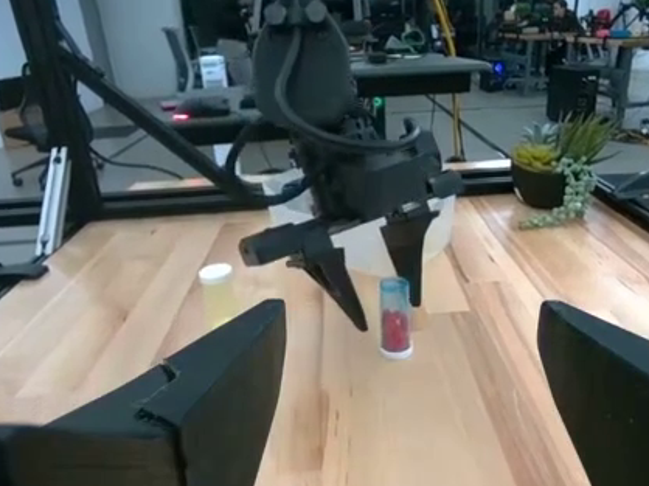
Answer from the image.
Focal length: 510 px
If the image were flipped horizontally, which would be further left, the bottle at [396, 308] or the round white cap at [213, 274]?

the bottle

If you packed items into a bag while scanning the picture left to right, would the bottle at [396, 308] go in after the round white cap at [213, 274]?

yes

